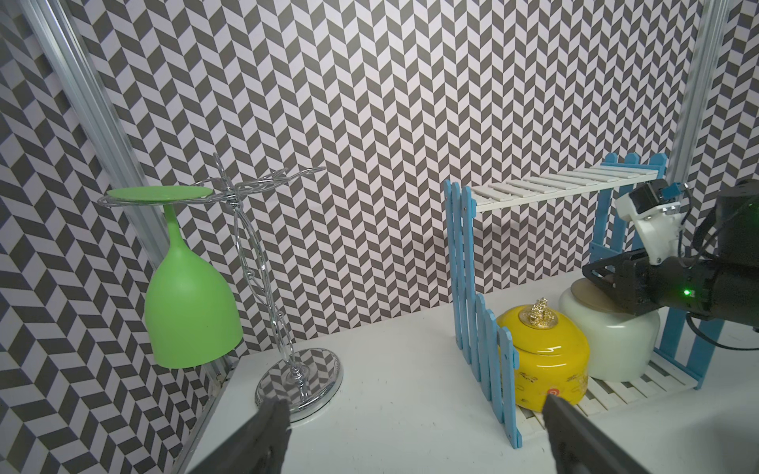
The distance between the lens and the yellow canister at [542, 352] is 339 mm.
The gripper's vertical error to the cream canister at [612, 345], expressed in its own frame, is 183 mm down.
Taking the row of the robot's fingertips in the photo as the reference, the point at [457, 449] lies below it.
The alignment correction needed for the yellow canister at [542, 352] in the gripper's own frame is 177 mm to the right and 169 mm down.
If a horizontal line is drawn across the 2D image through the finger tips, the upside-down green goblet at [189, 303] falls above it.
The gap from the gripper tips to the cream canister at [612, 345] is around 406 mm.
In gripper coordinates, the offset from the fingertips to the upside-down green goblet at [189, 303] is 229 mm to the left, 84 mm down and 169 mm forward.
